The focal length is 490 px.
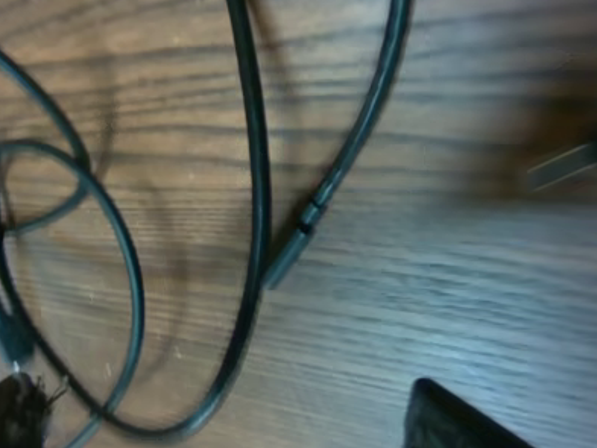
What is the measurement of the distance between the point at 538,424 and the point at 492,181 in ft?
0.23

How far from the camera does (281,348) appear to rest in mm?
164

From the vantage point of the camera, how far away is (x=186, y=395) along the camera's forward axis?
190 millimetres

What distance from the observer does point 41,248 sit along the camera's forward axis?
188 millimetres

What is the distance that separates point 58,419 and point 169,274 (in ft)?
0.41

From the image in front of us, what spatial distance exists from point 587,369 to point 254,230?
0.303ft

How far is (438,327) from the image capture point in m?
0.14

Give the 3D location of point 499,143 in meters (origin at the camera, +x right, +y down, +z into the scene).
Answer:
(0.045, -0.018, 0.119)

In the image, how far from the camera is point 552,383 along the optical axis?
137mm

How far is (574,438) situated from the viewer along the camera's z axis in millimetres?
141

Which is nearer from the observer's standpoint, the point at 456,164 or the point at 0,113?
the point at 456,164

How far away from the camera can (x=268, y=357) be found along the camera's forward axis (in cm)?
16.8

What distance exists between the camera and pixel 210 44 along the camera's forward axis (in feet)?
0.43

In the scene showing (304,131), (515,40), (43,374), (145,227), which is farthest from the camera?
(43,374)

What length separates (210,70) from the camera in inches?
5.33

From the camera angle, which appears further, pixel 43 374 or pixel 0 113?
pixel 43 374

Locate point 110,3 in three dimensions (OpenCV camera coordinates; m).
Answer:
(-0.055, -0.065, 0.138)

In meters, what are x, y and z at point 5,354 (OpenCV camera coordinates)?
(-0.141, 0.063, 0.221)

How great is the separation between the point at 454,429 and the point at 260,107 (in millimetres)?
89

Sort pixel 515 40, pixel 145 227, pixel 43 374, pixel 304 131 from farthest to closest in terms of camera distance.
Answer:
pixel 43 374 > pixel 145 227 > pixel 304 131 > pixel 515 40

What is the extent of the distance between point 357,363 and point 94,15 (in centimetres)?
13.3

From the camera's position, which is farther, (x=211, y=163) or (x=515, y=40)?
(x=211, y=163)

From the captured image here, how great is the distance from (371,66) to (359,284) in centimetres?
6.0
